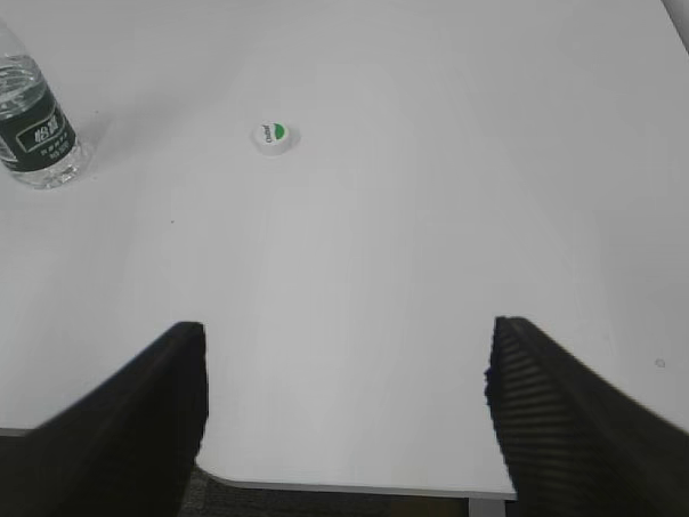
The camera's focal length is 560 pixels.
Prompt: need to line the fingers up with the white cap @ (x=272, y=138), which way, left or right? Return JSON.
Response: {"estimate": "left"}

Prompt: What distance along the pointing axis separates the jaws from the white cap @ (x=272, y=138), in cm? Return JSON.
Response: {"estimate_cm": 36}

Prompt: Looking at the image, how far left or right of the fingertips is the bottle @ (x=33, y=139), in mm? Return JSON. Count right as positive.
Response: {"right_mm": -223}

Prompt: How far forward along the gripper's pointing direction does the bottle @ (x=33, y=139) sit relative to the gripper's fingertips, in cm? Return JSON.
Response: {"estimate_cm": 31}

